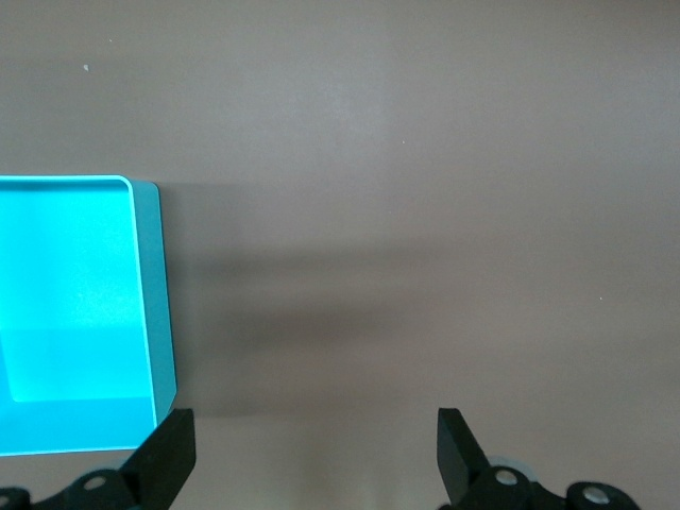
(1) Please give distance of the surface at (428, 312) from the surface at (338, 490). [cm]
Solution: 32.1 centimeters.
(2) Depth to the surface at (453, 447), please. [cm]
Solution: 12.5 centimeters.
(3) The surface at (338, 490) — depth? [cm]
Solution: 64.7 centimeters.
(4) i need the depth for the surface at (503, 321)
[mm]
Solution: 604 millimeters.
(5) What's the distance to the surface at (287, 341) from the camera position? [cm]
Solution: 58.6 centimeters.
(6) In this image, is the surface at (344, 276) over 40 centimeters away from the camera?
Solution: Yes.
